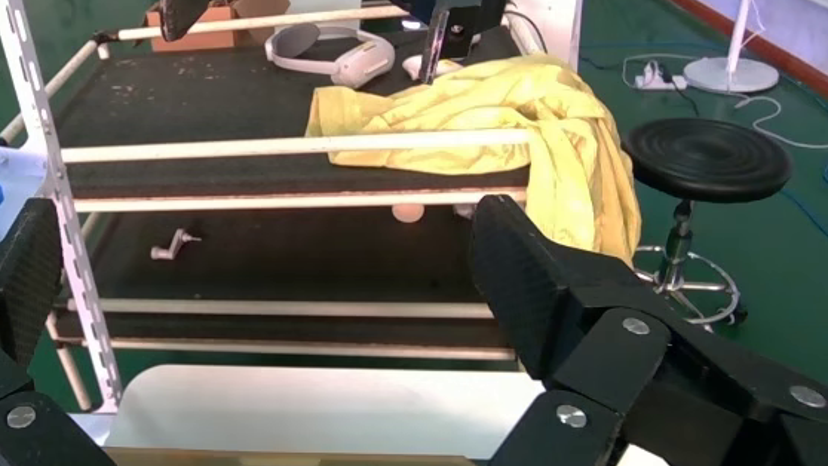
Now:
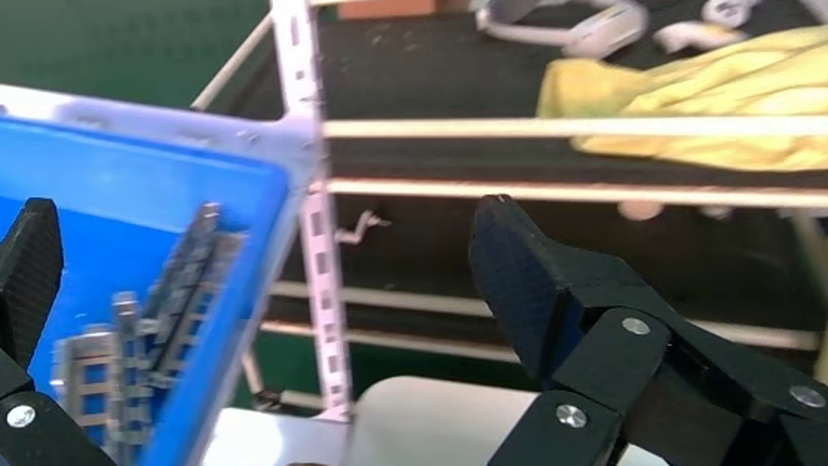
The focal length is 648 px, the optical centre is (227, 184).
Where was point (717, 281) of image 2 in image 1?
[461, 269]
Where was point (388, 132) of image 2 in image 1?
[174, 154]
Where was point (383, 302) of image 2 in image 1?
[190, 309]
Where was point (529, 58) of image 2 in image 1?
[306, 86]
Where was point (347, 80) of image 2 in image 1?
[151, 109]
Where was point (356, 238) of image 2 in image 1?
[170, 254]
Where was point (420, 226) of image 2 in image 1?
[228, 238]
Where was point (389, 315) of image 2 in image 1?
[195, 321]
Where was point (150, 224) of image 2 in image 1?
out of view
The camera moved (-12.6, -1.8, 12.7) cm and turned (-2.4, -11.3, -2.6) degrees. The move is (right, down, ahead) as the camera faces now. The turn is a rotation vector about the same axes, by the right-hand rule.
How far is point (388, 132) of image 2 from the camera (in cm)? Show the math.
Match in image 1: (174, 154)
Lens distortion: small
With the camera's turn undone = (174, 154) rotated by (2.4, 11.3, 2.6) degrees = (304, 127)
Parallax in x = 304 − 388 = -84 px
Pixels from centre = 304 − 227 = 77 px
Depth = (focal length × move right − pixels from centre × move ahead) / parallax = (648 × (-12.6) − 77 × 12.7) / (-84) = (-8164.8 − 977.9) / (-84) = -9142.7 / (-84) = 108.8 cm
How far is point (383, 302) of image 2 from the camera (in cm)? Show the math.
Match in image 1: (190, 309)
Lens distortion: small
With the camera's turn undone = (190, 309) rotated by (2.4, 11.3, 2.6) degrees = (313, 283)
Parallax in x = 313 − 383 = -70 px
Pixels from centre = 313 − 227 = 86 px
Depth = (focal length × move right − pixels from centre × move ahead) / parallax = (648 × (-12.6) − 86 × 12.7) / (-70) = (-8164.8 − 1092.2) / (-70) = -9257 / (-70) = 132.2 cm
